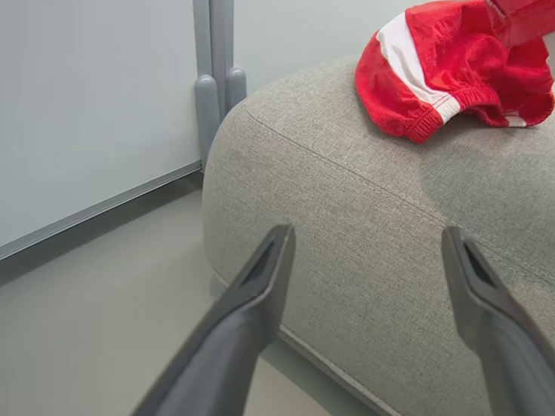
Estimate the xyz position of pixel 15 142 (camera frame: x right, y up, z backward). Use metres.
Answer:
(-0.308, 0.078, -0.507)

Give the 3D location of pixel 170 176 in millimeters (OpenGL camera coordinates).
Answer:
(-185, 57, -717)

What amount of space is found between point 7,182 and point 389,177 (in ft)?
1.563

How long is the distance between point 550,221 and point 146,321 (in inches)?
20.57

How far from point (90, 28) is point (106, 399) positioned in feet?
1.468

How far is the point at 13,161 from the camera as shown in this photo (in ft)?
1.690

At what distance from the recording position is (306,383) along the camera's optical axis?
19.35 inches

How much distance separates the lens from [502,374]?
0.198 ft

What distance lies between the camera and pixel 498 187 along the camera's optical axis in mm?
271

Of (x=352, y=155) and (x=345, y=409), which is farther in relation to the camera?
(x=345, y=409)

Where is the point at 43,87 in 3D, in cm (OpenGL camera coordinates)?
(-27.3, 14.2, -49.8)

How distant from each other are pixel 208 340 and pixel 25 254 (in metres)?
0.684

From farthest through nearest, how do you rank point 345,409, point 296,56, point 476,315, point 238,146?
point 296,56 > point 345,409 > point 238,146 > point 476,315

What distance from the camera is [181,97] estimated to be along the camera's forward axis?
65.1 cm

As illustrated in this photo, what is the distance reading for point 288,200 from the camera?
0.339 m

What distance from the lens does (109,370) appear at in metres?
0.506

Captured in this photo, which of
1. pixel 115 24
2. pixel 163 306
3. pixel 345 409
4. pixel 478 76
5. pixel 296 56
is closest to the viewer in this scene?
pixel 478 76

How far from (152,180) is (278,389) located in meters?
0.408

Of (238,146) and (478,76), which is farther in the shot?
(238,146)

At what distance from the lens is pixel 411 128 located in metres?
0.295

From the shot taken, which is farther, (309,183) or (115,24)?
(115,24)

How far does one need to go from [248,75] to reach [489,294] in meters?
0.721

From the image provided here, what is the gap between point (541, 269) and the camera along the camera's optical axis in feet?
0.760
